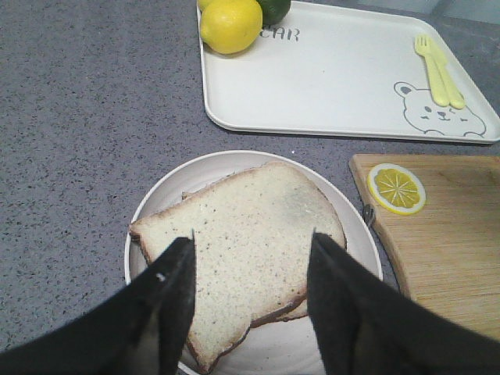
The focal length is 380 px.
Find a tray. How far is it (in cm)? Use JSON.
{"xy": [336, 70], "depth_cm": 51.2}
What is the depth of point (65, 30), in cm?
45.3
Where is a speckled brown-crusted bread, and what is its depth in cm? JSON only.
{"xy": [254, 220], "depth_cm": 28.3}
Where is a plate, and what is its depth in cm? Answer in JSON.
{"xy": [282, 348], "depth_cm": 28.1}
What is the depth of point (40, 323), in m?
0.260
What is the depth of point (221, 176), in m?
0.355
